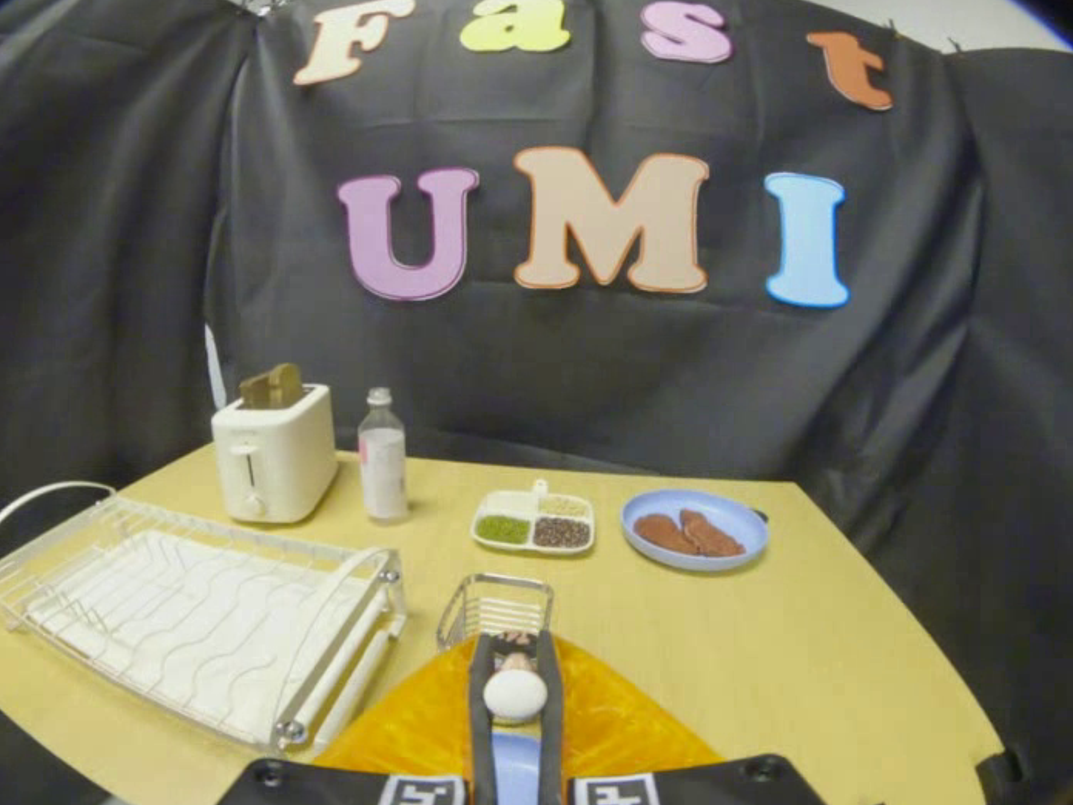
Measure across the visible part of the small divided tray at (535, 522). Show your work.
Physical size ≈ 16.2 cm
Edge pixels: (476, 511), (595, 522)
Size in pixels = √((595 - 476)² + (522 - 511)²) = 120 px
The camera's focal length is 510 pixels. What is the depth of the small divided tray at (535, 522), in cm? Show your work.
Depth = focal length × physical size / size in pixels = 510 × 16.2 / 120 = 68.8 cm
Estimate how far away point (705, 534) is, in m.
0.619
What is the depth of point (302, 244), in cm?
92.5
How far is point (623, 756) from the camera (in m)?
0.079
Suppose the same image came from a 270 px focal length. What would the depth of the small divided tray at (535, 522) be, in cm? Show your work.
Depth = focal length × physical size / size in pixels = 270 × 16.2 / 120 = 36.5 cm
